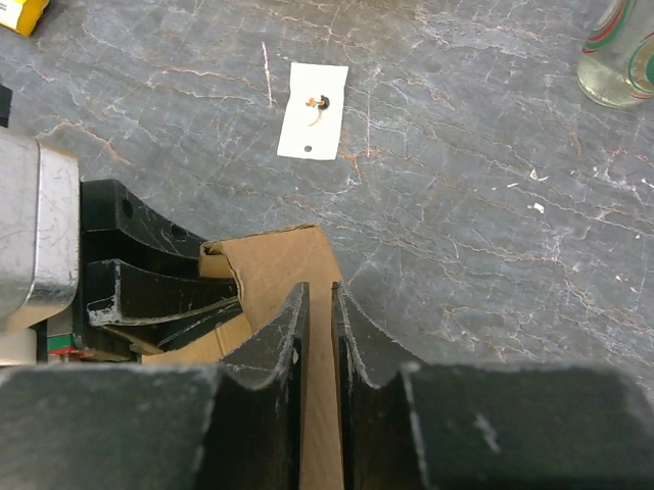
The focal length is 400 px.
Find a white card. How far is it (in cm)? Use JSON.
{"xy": [310, 128], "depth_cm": 30.4}
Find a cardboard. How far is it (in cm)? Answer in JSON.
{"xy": [269, 262], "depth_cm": 16.5}
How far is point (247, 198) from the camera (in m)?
0.289
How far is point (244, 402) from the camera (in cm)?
4.3
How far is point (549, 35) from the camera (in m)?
0.316
